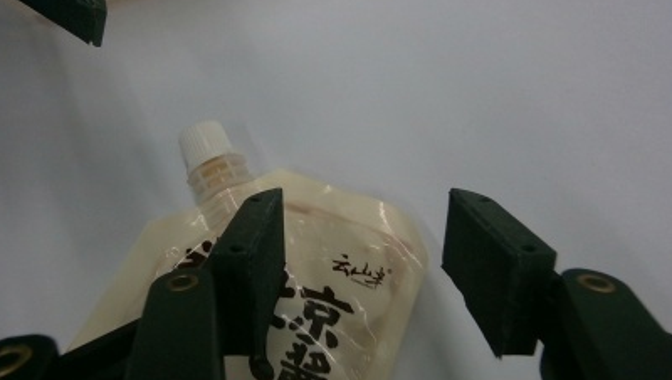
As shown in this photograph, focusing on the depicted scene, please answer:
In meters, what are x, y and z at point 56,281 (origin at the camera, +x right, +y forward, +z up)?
(-0.094, 0.121, -0.031)

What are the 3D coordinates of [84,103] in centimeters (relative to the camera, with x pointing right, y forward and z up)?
(-10.5, 15.1, 3.6)

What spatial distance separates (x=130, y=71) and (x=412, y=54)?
0.413 ft

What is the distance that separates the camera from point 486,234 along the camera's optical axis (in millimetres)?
78

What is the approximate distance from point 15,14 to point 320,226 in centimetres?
17.9

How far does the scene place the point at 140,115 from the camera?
0.150 metres

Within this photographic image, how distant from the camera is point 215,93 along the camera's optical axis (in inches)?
6.12

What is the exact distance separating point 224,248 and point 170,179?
0.080m

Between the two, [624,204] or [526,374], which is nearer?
[526,374]

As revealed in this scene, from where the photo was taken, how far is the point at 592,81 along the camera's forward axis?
0.542 feet

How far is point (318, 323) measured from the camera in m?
0.112

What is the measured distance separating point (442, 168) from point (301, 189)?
5.6 centimetres

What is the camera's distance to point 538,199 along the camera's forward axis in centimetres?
14.0

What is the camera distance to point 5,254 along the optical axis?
12.4 centimetres

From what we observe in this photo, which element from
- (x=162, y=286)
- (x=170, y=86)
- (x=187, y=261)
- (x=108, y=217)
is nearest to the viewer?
(x=162, y=286)

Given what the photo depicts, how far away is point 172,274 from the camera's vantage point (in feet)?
0.223

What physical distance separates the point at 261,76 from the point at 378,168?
67 mm

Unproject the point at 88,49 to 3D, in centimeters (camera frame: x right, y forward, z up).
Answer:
(-11.1, 16.3, 6.3)

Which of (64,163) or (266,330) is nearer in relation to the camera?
(266,330)

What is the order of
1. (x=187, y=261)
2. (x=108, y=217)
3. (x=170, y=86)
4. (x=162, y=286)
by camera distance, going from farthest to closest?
(x=170, y=86)
(x=108, y=217)
(x=187, y=261)
(x=162, y=286)

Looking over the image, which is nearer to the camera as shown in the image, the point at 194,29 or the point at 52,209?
the point at 52,209

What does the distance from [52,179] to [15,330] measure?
0.054m

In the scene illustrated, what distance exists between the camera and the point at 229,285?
6.9 cm
